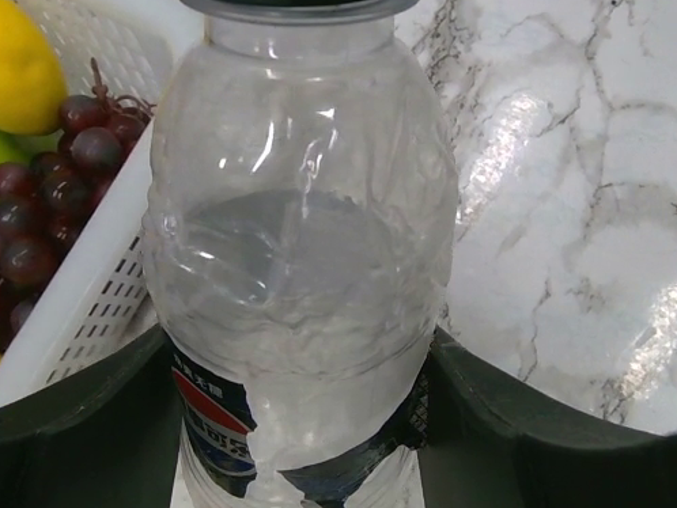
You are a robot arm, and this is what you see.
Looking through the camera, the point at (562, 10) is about 11.0 inches away.
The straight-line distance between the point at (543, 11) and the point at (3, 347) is 12.4 inches.
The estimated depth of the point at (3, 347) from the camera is 9.3 inches.
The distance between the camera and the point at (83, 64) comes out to 10.1 inches.
